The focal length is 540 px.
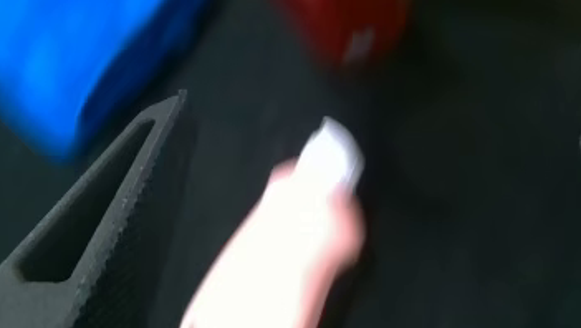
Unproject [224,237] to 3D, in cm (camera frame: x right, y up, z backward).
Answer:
(-3.1, -3.6, -27.0)

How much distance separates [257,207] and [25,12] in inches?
6.22

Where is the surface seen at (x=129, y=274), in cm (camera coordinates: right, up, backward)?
(-2.7, -1.9, -9.6)

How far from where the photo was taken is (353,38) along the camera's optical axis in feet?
0.798

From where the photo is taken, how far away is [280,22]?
284mm

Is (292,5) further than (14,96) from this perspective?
No

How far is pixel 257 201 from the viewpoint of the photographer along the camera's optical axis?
0.269 metres

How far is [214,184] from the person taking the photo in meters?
0.277

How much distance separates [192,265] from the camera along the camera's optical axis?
0.272 metres

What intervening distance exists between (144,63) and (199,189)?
2.91 inches

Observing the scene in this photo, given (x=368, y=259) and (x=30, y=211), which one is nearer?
(x=368, y=259)

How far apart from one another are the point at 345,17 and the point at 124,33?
116 mm

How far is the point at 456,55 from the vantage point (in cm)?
25.2

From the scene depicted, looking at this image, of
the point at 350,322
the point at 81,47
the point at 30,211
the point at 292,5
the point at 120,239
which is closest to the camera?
the point at 120,239

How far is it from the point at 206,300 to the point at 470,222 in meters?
0.121

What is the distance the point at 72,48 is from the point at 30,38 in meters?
0.025

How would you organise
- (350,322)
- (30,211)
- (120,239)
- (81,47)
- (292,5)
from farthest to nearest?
1. (30,211)
2. (81,47)
3. (350,322)
4. (292,5)
5. (120,239)

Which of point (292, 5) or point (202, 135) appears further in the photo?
point (202, 135)

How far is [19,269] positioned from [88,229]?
13 millimetres

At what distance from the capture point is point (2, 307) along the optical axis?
0.265 feet

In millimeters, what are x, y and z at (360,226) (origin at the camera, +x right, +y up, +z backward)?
(33, -29, -251)

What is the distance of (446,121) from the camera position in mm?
247

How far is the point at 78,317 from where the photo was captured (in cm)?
7.9
